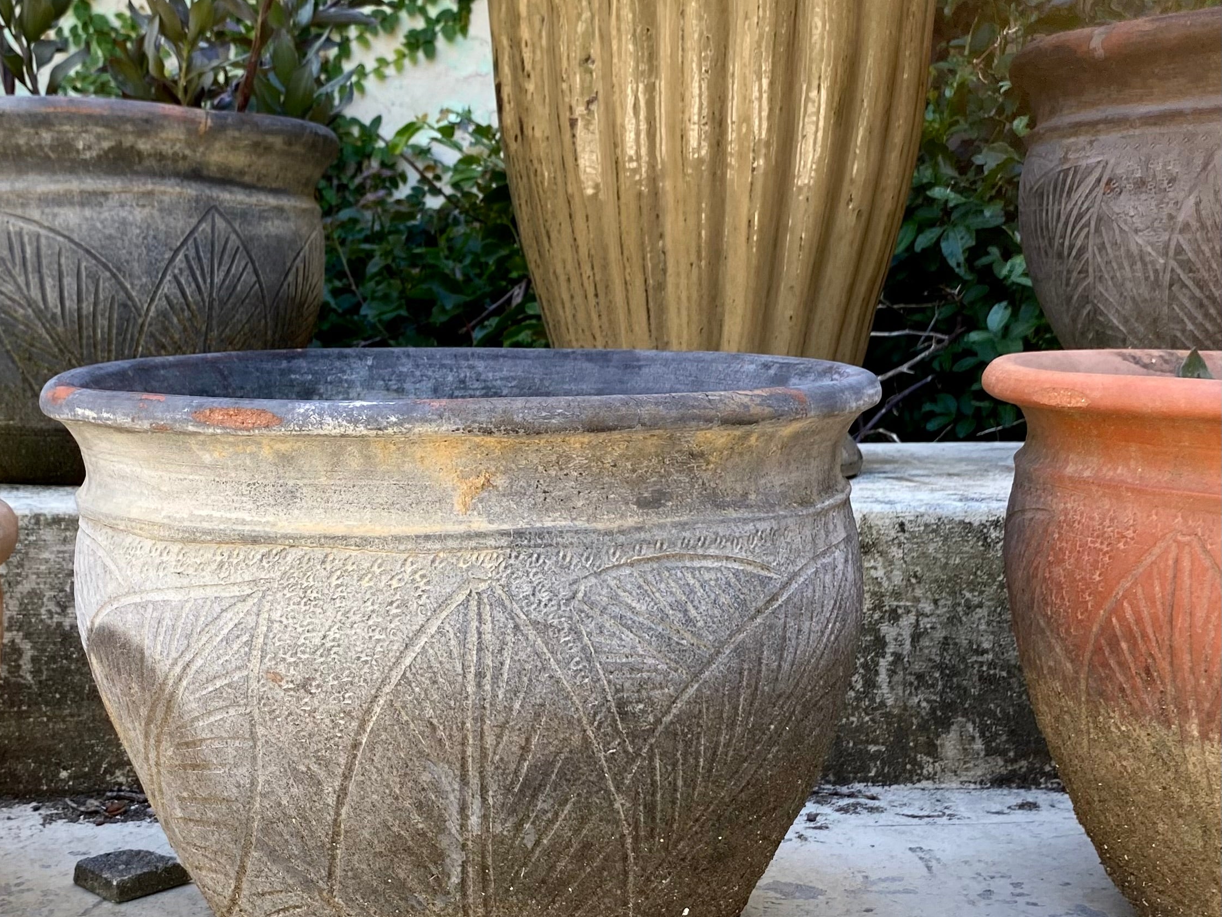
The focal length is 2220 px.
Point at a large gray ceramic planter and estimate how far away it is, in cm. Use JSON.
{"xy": [469, 660], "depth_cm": 120.0}
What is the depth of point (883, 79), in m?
1.79
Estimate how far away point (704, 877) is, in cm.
128.5
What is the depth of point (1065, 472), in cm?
138.2
